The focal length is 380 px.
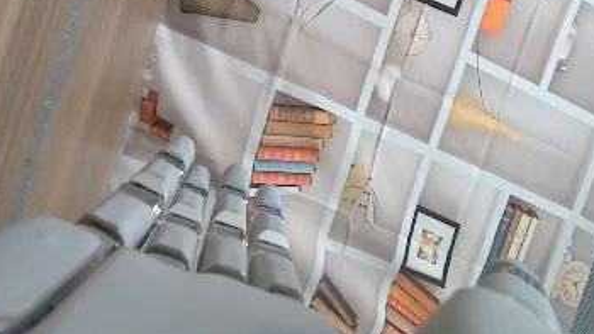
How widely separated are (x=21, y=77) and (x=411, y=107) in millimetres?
561

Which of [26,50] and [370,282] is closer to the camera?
[26,50]

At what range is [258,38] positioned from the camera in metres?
0.59

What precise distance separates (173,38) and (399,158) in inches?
15.87

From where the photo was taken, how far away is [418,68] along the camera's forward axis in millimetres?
653

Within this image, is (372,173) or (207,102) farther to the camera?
(372,173)

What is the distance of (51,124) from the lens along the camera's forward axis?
292mm

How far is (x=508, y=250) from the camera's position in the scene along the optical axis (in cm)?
72.1

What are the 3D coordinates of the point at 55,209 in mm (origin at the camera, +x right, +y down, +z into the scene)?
(-240, 39, 349)

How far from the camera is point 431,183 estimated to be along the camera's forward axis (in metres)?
0.68

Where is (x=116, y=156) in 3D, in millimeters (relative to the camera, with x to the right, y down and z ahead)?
(-262, -13, 521)

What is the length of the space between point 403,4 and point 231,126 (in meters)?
0.33

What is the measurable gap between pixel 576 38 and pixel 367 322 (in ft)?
1.91

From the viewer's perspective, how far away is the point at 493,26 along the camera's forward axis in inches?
26.75

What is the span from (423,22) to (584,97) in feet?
1.07

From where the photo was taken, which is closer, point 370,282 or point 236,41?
point 236,41

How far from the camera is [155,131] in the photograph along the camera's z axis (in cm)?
55.2

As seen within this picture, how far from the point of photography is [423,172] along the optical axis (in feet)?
2.19

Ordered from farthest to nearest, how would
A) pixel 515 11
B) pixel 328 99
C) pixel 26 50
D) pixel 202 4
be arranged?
pixel 515 11 > pixel 328 99 > pixel 202 4 > pixel 26 50

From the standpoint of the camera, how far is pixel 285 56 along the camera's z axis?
599mm

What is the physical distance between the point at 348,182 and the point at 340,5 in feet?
0.85

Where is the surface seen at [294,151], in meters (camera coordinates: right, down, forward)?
(-0.007, -0.021, 0.611)

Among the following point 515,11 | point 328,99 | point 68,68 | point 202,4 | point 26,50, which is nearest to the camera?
point 26,50
